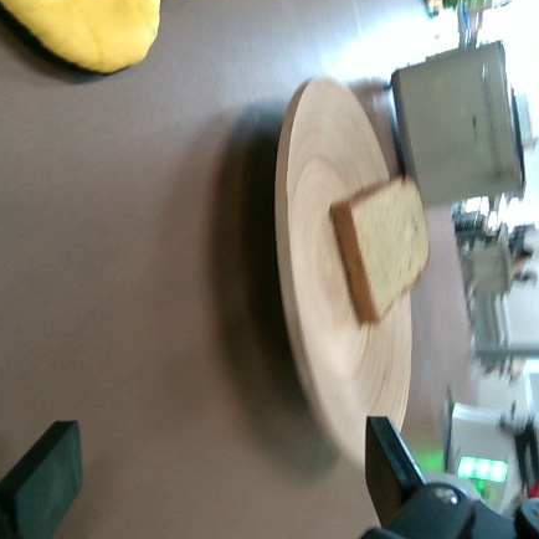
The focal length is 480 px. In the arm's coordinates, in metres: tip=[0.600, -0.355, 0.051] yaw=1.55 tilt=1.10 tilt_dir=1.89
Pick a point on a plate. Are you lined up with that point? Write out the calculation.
Plate: pixel (314, 267)
Spot straight below the gripper: (100, 419)
Offset right in the picture: about 0.202 m
Offset up in the picture: about 0.089 m
Picture right, in the arm's axes = (cos(yaw), sin(yaw)) = (cos(1.55), sin(1.55)) = (0.021, 1.000)
Picture up, in the arm's axes = (-sin(yaw), cos(yaw)) = (-1.000, 0.021)
Move = offset right * picture right + offset up * picture up = 0.202 * (0.021, 1.000) + 0.089 * (-1.000, 0.021) = (-0.085, 0.204) m
Goal = tip + move = (0.600, -0.355) + (-0.085, 0.204) = (0.515, -0.151) m
Length of the move = sqrt((-0.085)^2 + 0.204^2) = 0.221 m
Lined up (within 0.02 m)? 0.221 >= 0.02, so no
